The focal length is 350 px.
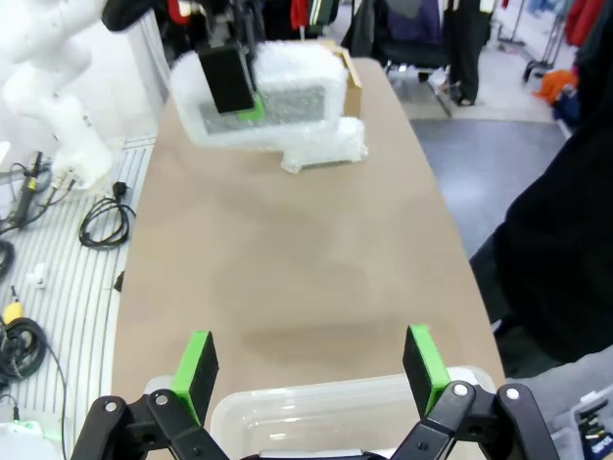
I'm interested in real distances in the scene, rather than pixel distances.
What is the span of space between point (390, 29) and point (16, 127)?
8.178ft

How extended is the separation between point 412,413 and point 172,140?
73.5 cm

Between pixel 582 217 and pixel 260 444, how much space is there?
23.13 inches

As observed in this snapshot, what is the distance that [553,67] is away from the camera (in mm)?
2590

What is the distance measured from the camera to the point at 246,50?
0.232m

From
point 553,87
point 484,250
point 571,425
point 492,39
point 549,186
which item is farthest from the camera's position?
point 492,39

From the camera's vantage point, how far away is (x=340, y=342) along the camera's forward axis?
0.499 metres

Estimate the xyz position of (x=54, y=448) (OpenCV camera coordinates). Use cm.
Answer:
(-49.4, 42.5, 47.5)

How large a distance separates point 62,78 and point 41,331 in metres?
0.589

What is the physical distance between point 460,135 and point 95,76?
2277 mm

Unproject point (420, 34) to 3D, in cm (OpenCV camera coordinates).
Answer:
(79.2, -136.2, 214.7)

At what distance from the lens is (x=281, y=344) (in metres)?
0.500

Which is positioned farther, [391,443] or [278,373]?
[278,373]

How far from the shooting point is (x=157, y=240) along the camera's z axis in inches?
24.15

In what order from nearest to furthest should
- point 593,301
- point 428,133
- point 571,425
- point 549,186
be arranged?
point 593,301, point 549,186, point 571,425, point 428,133

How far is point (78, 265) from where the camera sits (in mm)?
739

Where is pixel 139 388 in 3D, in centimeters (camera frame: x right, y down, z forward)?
(-25.0, 23.6, 45.9)

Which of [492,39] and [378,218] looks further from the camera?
[492,39]

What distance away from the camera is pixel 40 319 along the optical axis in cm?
65.5

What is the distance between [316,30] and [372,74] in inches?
38.11

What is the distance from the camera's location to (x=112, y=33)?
145.7 cm

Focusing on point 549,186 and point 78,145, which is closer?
point 549,186

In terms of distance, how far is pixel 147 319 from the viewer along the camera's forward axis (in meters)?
0.525
